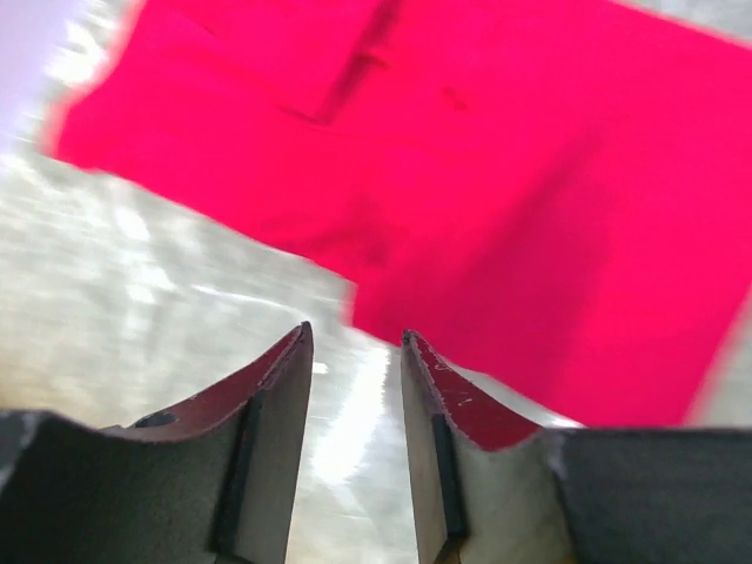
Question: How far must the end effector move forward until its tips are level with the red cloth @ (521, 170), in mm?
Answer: about 138 mm

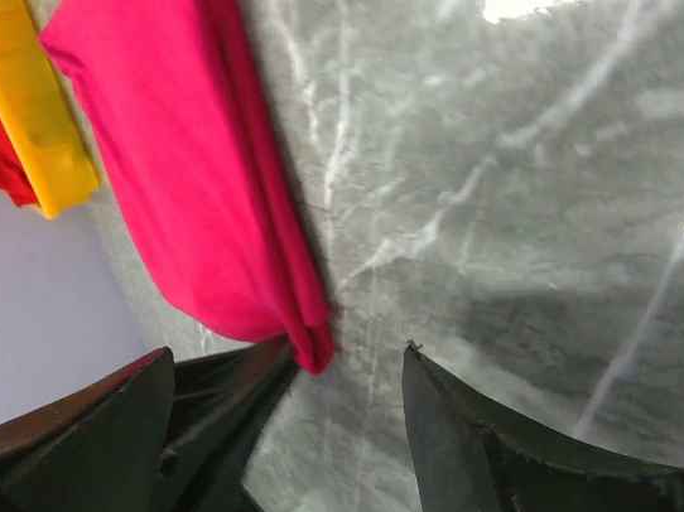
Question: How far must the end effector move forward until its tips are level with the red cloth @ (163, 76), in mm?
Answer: about 119 mm

